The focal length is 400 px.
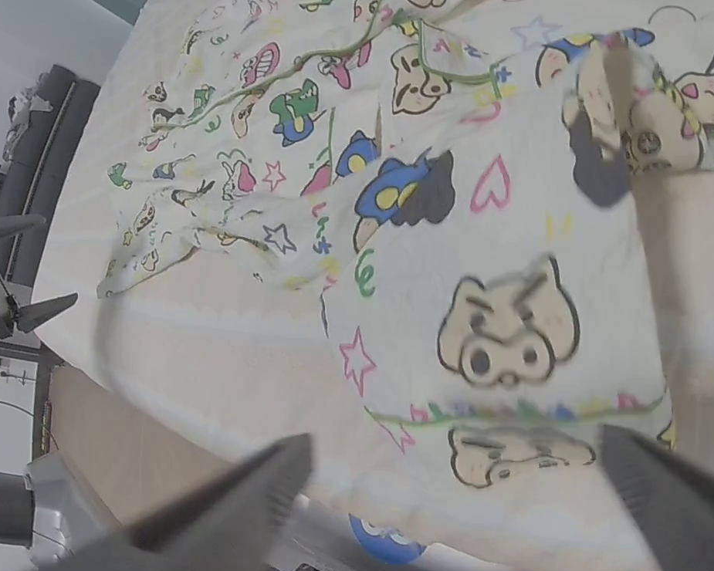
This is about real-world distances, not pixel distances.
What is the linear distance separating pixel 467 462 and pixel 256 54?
36.4 cm

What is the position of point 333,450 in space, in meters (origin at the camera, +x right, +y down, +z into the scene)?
(-0.014, 0.084, 0.202)

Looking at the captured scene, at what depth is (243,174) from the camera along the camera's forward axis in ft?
0.961

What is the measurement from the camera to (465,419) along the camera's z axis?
0.133 m

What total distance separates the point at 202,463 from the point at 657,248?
1175 millimetres

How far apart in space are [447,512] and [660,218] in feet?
0.485

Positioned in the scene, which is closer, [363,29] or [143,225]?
[363,29]

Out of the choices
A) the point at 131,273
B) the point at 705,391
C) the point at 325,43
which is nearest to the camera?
the point at 705,391

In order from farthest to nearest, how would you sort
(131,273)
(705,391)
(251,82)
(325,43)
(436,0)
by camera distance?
(131,273), (251,82), (325,43), (436,0), (705,391)

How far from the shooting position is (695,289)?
11.0cm

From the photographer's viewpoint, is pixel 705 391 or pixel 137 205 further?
pixel 137 205

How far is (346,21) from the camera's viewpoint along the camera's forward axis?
25.3 centimetres

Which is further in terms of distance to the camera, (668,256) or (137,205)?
(137,205)

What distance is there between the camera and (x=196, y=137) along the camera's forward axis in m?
0.366

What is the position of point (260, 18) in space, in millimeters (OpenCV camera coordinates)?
(-103, -249, 336)

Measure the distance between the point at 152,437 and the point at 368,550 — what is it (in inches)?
43.91

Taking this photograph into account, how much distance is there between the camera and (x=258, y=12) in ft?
1.133

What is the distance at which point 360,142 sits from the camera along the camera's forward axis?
221mm

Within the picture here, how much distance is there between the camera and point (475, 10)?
19.4 cm

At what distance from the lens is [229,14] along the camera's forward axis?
40.4cm

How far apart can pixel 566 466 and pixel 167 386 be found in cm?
29.3

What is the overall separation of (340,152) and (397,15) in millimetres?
94

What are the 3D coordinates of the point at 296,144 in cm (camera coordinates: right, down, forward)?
(-4.3, -9.2, 25.8)
